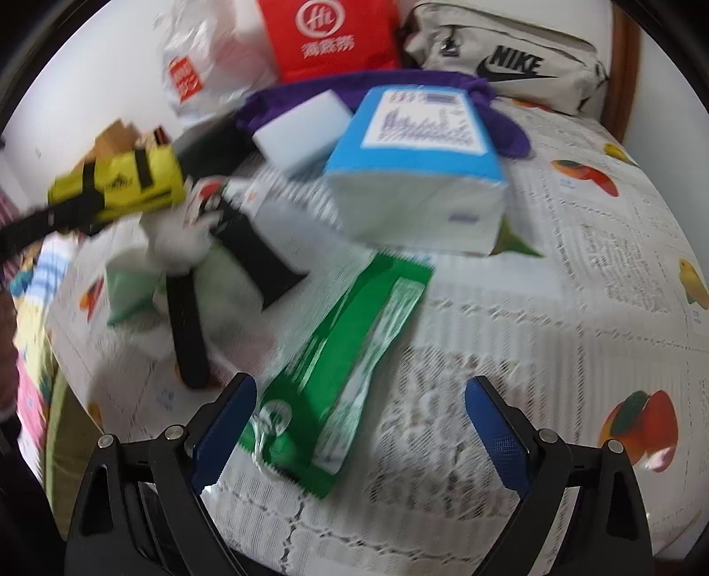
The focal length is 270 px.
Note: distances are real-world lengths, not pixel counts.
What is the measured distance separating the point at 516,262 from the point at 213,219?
0.187 metres

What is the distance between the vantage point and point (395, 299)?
0.132 m

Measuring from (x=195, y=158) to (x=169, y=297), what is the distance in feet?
0.507

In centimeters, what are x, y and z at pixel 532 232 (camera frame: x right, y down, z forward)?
(11.7, -4.7, 15.5)

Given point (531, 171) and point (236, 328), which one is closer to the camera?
point (236, 328)

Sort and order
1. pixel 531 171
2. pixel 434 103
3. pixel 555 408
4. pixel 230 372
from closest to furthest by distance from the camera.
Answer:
1. pixel 555 408
2. pixel 230 372
3. pixel 434 103
4. pixel 531 171

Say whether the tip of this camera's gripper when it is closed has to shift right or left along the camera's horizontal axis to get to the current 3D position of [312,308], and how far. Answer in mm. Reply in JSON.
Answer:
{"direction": "left", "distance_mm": 26}

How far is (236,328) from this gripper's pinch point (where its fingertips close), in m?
0.073

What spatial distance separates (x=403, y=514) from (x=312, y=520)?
1.58 inches

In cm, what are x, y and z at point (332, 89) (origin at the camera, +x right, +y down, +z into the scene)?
(-4.5, -34.4, 34.2)

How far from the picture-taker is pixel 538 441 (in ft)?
0.201

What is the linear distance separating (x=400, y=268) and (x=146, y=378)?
6.92 inches

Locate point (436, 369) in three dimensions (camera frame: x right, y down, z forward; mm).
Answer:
(35, 32, 121)

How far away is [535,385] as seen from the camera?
0.351 feet

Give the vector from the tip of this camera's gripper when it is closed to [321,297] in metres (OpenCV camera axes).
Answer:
(-0.022, -0.038, 0.015)

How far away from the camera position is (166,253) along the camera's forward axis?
5.10 inches

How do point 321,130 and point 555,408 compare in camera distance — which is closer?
point 555,408

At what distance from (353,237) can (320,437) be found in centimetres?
10.9

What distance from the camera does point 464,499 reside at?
8.8 cm

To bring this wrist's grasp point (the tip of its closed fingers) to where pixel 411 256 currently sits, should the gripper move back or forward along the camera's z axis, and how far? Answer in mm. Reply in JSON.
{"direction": "forward", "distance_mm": 25}

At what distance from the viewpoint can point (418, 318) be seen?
13.4 centimetres

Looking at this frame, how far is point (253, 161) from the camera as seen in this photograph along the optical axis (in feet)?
0.861

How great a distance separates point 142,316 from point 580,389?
290 millimetres

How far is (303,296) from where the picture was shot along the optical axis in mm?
148

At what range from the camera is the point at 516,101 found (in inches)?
12.00

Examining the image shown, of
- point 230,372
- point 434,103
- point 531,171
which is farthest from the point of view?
point 531,171

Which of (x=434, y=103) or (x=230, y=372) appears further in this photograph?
(x=434, y=103)
